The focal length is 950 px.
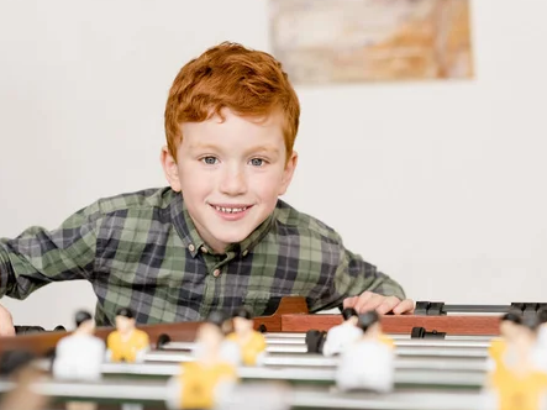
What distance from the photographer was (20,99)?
2988 millimetres

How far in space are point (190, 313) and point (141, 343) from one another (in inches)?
28.2

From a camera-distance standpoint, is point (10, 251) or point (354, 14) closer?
point (10, 251)

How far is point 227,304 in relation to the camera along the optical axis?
5.13ft

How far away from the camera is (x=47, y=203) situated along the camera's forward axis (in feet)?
9.71

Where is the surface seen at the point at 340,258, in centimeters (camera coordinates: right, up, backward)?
(12, -10, -169)

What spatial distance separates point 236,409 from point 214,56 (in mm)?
1094

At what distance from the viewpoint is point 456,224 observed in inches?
106

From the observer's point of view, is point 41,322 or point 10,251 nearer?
point 10,251

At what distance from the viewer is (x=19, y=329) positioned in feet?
3.69

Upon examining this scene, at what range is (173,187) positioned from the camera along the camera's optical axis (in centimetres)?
156

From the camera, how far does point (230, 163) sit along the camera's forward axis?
1406 mm

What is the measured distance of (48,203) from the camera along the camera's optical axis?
2957 mm

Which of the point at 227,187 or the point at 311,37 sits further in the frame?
the point at 311,37

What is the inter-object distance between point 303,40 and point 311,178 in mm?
404

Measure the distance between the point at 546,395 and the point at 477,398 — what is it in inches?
1.5

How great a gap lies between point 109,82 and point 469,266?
1.23m

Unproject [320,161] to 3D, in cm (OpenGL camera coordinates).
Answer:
(14, 13, -277)

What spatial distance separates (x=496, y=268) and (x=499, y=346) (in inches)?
76.0

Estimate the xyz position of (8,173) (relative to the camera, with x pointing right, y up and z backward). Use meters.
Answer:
(-0.83, 0.10, -2.99)

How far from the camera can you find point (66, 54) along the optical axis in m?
2.97
